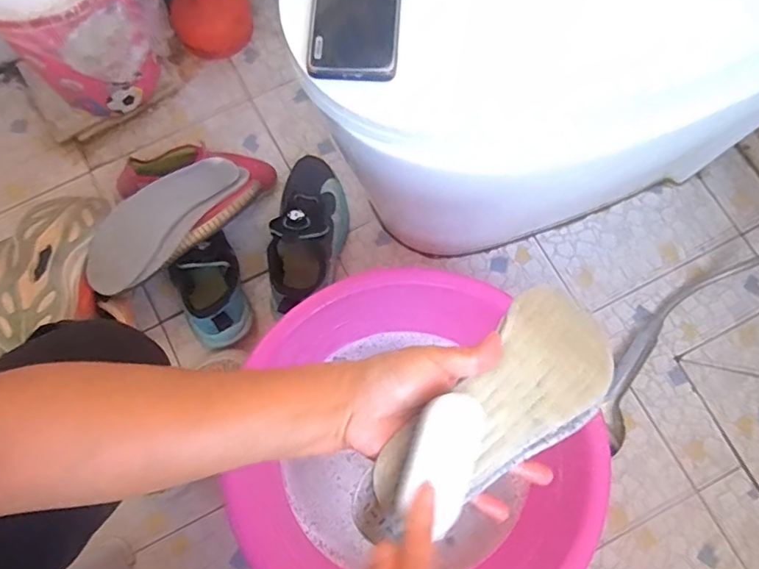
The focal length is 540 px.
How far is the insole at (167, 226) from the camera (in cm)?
75.5
